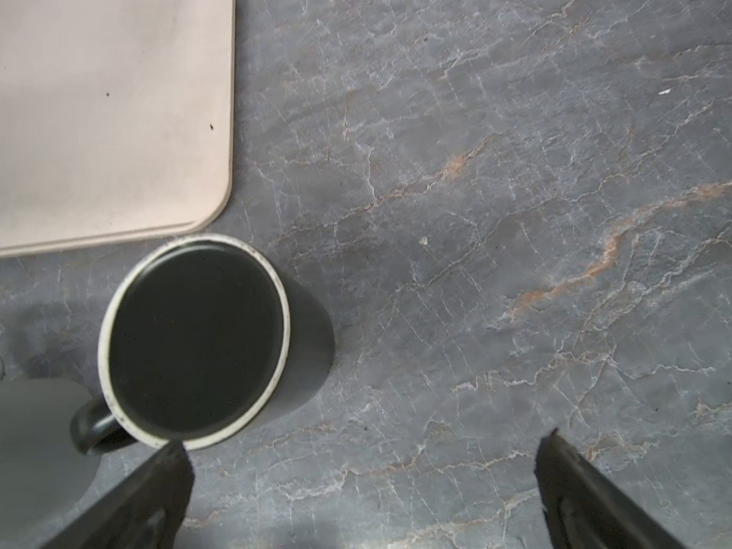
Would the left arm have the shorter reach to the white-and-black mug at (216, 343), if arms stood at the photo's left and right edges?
yes
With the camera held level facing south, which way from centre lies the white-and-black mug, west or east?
east
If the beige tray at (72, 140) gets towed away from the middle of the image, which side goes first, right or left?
left
